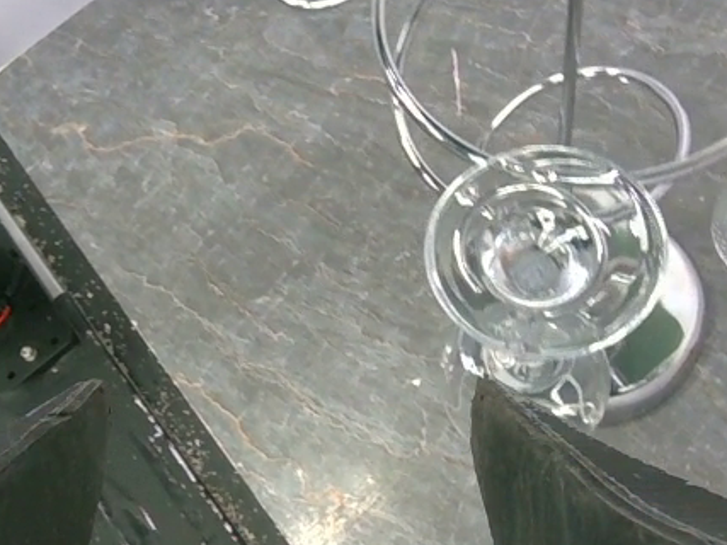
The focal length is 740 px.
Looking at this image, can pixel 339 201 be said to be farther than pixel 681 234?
Yes

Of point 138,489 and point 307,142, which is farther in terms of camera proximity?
point 307,142

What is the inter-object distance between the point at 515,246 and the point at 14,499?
0.17 metres

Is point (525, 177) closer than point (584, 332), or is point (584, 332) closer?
point (584, 332)

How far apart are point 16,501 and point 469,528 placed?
360 mm

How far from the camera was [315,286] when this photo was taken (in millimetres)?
518

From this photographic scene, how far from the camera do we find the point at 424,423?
0.45m

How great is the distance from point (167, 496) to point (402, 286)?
8.19 inches

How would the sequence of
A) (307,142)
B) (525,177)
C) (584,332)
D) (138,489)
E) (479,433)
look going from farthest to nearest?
(307,142), (138,489), (525,177), (584,332), (479,433)

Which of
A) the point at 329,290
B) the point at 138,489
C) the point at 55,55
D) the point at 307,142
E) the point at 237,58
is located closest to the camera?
the point at 138,489

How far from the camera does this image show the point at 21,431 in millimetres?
107

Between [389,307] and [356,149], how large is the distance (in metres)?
0.14

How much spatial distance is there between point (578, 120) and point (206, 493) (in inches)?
14.45

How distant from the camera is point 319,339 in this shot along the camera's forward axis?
0.50 metres

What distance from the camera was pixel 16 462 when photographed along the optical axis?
0.311 ft

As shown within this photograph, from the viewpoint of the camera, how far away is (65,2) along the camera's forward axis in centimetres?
79.2

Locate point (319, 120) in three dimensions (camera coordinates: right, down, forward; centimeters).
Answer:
(-3.7, -12.2, 59.7)

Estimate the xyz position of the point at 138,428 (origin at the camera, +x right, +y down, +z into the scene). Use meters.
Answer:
(-0.154, 0.106, 0.485)

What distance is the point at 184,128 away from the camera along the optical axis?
0.62 metres

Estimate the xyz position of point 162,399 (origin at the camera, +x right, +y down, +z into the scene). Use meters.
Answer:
(-0.140, 0.088, 0.497)

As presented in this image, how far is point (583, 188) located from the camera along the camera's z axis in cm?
23.7

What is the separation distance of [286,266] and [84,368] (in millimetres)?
166

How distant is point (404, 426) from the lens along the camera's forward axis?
0.46m
